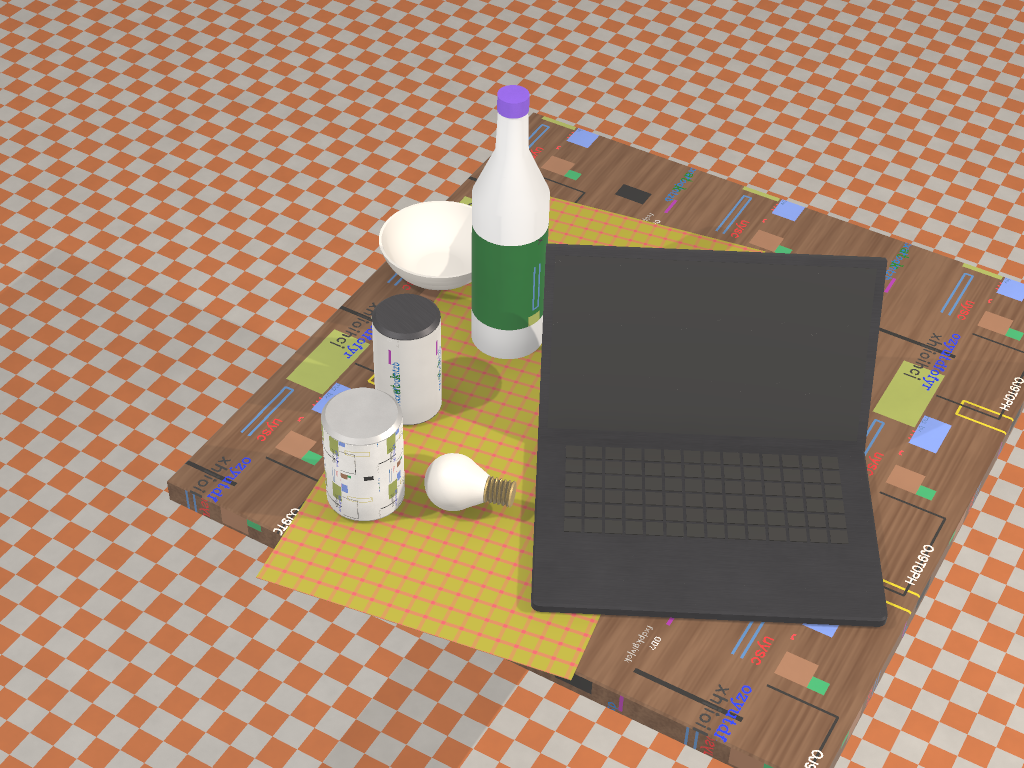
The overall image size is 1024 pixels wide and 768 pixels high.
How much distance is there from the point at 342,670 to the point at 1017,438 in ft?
3.50

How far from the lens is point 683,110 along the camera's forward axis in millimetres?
3236

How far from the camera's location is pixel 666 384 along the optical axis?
171.5 cm

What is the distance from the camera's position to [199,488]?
169.8 cm

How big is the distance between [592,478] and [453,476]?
0.463ft

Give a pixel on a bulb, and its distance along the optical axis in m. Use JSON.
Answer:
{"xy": [464, 484], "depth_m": 1.648}

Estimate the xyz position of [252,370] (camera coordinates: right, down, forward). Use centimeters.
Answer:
(-39.6, -2.1, 271.8)

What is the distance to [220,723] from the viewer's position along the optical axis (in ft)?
7.38

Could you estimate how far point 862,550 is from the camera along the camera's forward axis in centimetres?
164.2

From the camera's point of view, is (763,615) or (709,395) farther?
(709,395)

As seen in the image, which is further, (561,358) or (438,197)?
(438,197)

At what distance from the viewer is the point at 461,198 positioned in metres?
2.03

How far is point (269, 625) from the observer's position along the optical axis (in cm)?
236.3

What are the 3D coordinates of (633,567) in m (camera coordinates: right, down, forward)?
(0.111, 0.167, 1.621)

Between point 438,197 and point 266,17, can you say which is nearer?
point 438,197

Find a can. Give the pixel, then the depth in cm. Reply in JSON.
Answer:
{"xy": [363, 453], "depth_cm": 160.3}

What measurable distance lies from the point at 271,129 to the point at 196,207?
249 mm

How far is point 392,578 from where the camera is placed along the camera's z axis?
1.62m

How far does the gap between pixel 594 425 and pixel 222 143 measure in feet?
5.22
